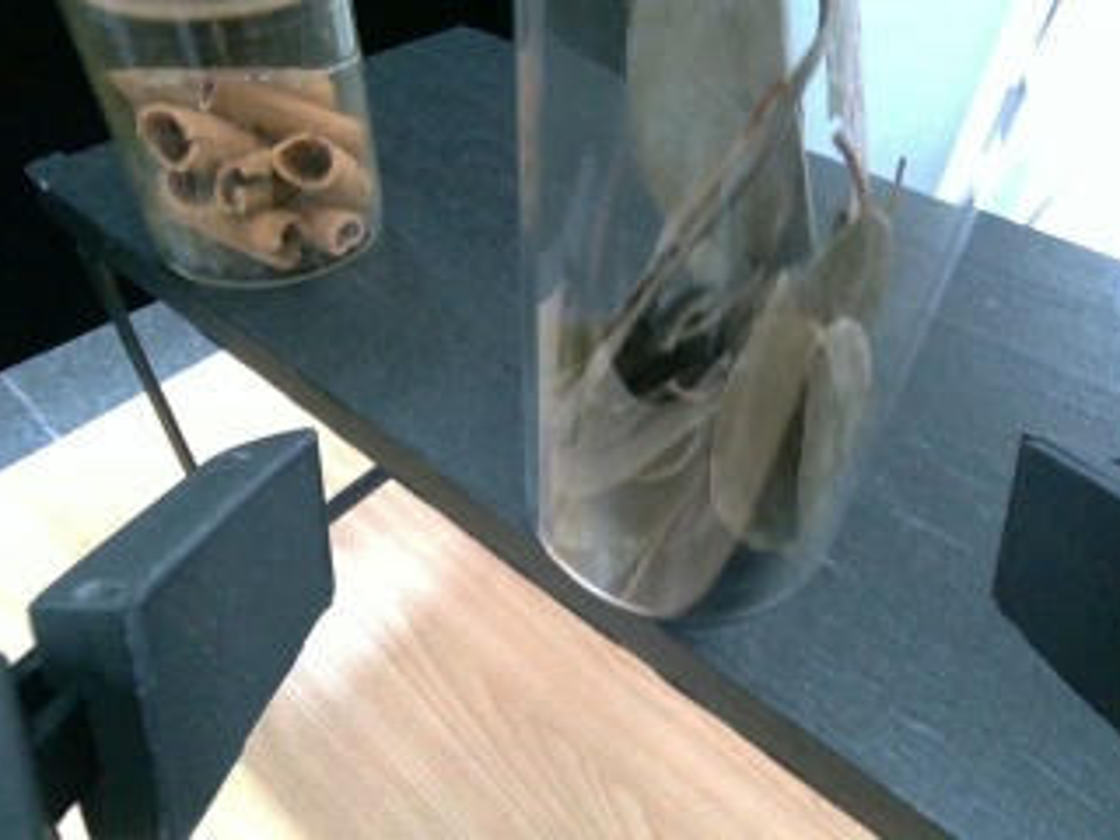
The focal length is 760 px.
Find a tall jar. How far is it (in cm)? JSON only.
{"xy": [225, 78], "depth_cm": 17.3}
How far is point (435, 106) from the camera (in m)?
0.291
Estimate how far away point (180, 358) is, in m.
1.341
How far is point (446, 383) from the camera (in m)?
0.182
